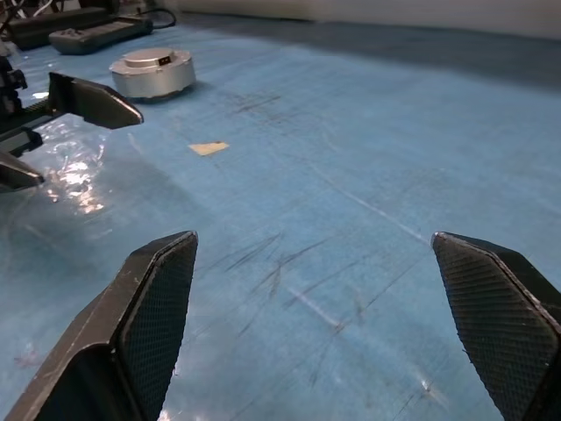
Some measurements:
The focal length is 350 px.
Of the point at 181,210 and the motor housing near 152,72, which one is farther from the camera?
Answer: motor housing near 152,72
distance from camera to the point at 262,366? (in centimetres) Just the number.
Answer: 14
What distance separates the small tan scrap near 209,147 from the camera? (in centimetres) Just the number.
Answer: 28
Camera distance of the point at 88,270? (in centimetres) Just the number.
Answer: 19
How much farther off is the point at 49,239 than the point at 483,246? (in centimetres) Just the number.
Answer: 12
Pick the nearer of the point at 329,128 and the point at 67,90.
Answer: point at 67,90
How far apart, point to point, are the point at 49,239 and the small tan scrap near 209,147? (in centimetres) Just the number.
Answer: 13
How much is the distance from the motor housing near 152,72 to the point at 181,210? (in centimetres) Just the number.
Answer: 21
